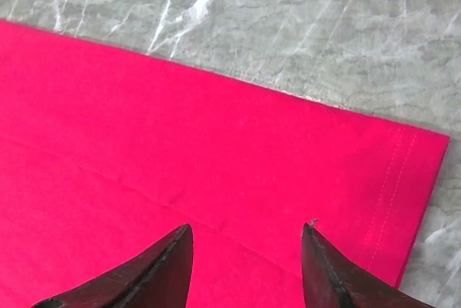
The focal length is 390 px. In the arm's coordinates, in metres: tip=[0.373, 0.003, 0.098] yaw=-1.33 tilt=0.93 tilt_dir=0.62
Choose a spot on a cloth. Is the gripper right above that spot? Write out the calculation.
Cloth: at (183, 141)
Where the gripper would land: (316, 215)
Error right in the image ~ -0.092 m
Error up in the image ~ 0.045 m
Image right, in the arm's axes = (cos(yaw), sin(yaw)) = (cos(-1.33), sin(-1.33)) = (0.238, -0.971)
Image up, in the arm's axes = (-sin(yaw), cos(yaw)) = (0.971, 0.238)
Move = error right * image right + error up * image up = -0.092 * (0.238, -0.971) + 0.045 * (0.971, 0.238) = (0.022, 0.100) m
Target = tip + move = (0.373, 0.003) + (0.022, 0.100) = (0.395, 0.103) m
Length of the move = sqrt(0.022**2 + 0.100**2) = 0.102 m
Lined up (within 0.02 m)? 0.102 >= 0.02, so no
